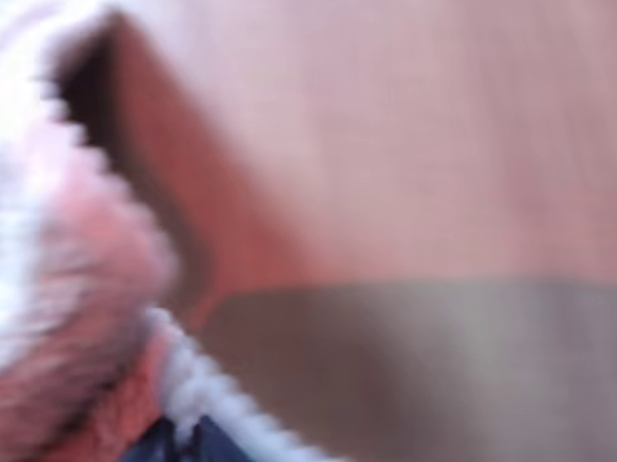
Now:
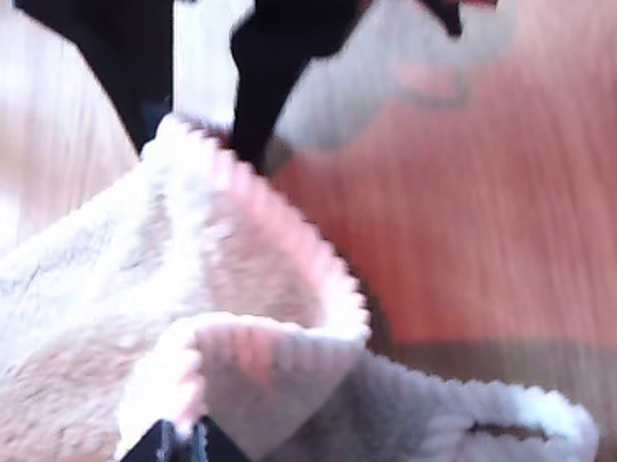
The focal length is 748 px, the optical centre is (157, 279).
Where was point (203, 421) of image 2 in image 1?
moved
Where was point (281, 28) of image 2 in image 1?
moved
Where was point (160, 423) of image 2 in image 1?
moved
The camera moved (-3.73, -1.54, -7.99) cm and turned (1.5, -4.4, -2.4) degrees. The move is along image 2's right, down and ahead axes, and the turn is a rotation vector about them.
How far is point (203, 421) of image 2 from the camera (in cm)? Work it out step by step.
In image 1: it moved, so can't triangulate
Depth by eye ≈ 12.8 cm
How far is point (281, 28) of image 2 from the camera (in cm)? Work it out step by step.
In image 1: it moved, so can't triangulate
Depth by eye ≈ 20.0 cm
